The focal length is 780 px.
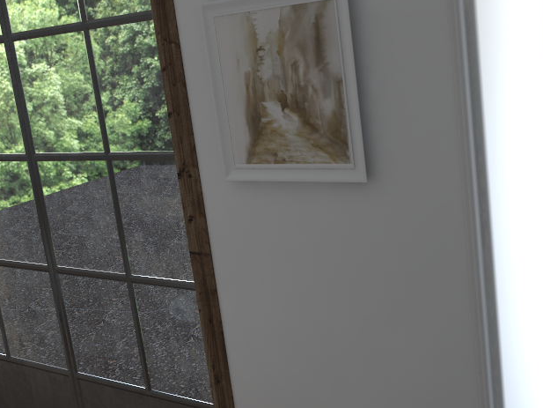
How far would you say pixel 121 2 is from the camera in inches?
93.6

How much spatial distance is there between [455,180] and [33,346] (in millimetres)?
2049

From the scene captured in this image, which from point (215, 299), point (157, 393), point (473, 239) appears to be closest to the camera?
point (473, 239)

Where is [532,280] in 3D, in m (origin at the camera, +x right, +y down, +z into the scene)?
(0.66, 0.19, 1.99)

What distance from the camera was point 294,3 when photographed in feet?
6.03

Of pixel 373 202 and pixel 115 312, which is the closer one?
pixel 373 202

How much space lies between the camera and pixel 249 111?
2.00m

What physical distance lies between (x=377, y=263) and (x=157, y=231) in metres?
0.90

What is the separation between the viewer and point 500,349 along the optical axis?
1812mm

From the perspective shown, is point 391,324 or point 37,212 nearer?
point 391,324

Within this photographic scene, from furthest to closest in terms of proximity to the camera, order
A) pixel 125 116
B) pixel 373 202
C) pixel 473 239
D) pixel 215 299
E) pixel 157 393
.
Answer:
1. pixel 157 393
2. pixel 125 116
3. pixel 215 299
4. pixel 373 202
5. pixel 473 239

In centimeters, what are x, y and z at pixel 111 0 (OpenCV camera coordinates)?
(-50, -63, 240)

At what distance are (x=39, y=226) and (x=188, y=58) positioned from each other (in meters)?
1.15

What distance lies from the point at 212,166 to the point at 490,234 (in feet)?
2.57

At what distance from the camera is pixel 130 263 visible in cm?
267

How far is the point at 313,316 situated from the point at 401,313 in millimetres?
263

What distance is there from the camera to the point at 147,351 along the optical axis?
2.74 meters

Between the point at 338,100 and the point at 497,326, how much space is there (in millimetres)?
639

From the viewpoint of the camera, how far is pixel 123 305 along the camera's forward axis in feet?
9.01

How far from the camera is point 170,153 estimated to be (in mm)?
2419

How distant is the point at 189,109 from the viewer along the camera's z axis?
84.3 inches

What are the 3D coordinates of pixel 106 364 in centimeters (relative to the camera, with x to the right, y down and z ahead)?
(-61, 60, 289)
